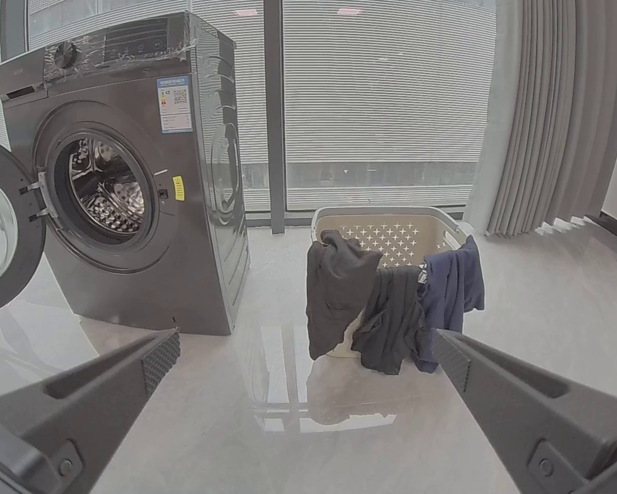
How much farther off is the point at (519,38) than the point at (404,277)? Roughly is fine. Answer in a sentence.
The difference in camera distance, the point at (519,38) minus the point at (404,277), is 0.20 m.
How much farther off is the point at (480,207) than the point at (67,129)? Roughly is fine. Answer in a sentence.
The difference in camera distance, the point at (480,207) minus the point at (67,129), is 0.77 m.
How much farther off is the point at (294,144) than the point at (280,430)? Roughly is fine. Answer in a sentence.
The difference in camera distance, the point at (294,144) minus the point at (280,430), is 0.69 m.
